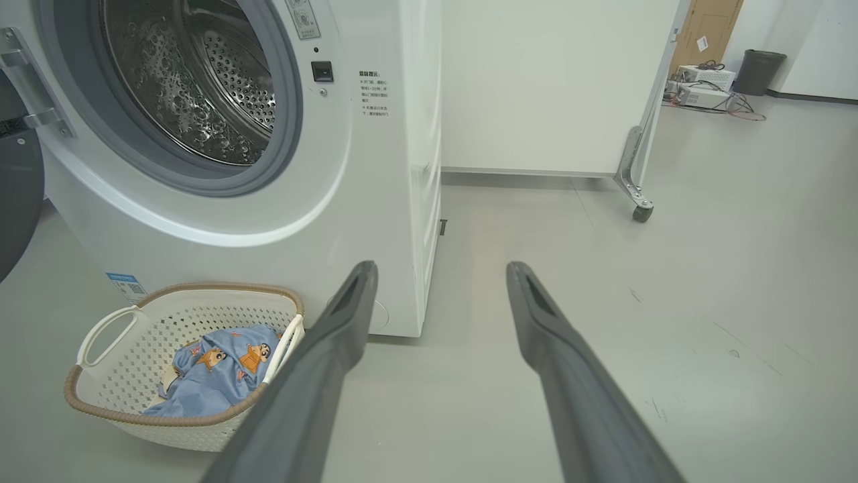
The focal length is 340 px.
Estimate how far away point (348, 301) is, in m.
0.091
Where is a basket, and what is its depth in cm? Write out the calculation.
Location: (111, 383)
Endpoints: (148, 439), (217, 283)
Size in pixels = sqrt((217 - 148)^2 + (439 - 283)^2) = 171 px
Physical size: about 23.4 cm
Distance from the camera = focal length * physical size / size in pixels = 340 * 23.4 / 171 = 46.5 cm
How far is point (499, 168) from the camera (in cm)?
106.8
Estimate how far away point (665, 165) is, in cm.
128.1
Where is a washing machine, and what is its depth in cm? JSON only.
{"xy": [228, 125], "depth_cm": 68.3}
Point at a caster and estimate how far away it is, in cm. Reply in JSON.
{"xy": [641, 213], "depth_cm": 94.7}
